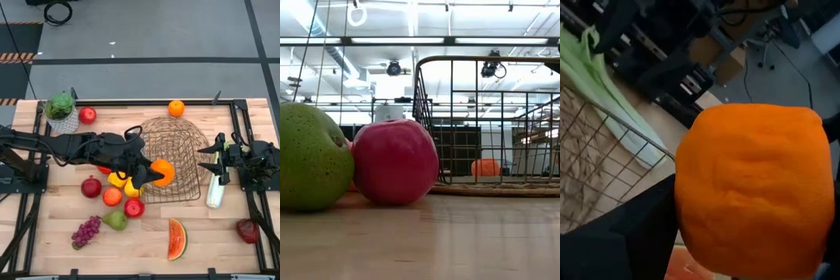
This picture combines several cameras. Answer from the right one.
Quick one: depth of the orange @ x=756, y=190? Round it.
=> It's 8 cm away.
Quick one: depth of the point at x=788, y=30? Round it.
=> It's 339 cm away.
Quick one: depth of the point at x=585, y=125? Round it.
=> It's 44 cm away.
Quick one: depth of the point at x=807, y=75? Round it.
=> It's 437 cm away.
Quick one: depth of the point at x=670, y=37? Round it.
=> It's 33 cm away.
Quick one: depth of the point at x=628, y=135? Round it.
=> It's 46 cm away.
How far from the camera would you say the point at x=828, y=29 is? Round it.
=> Approximately 454 cm.
Say how far the orange @ x=756, y=190 is from the point at x=828, y=29. Round it.
=> Estimated: 550 cm.
